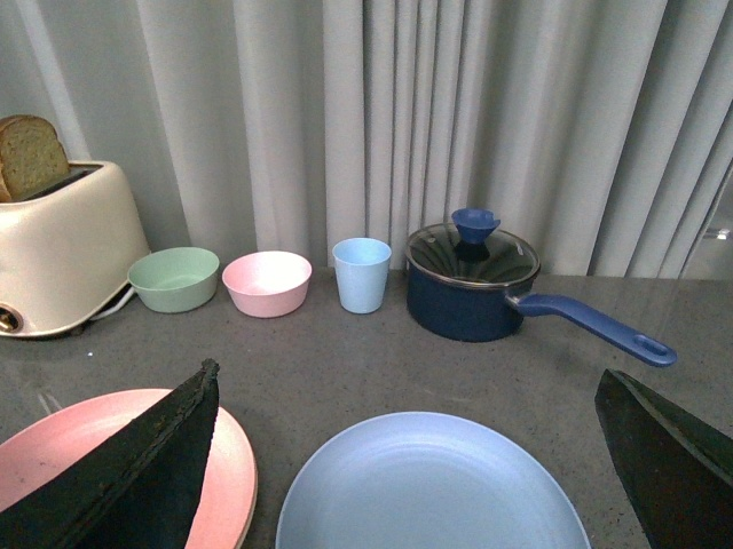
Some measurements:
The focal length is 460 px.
Question: How much distance separates the camera from point column 205, row 412?
Answer: 9.1 cm

Question: How far away from the viewer does point column 712, row 100 sit?
Answer: 57.1 cm

Question: How far back from the lens is point column 659, row 211?
Answer: 66.9 cm

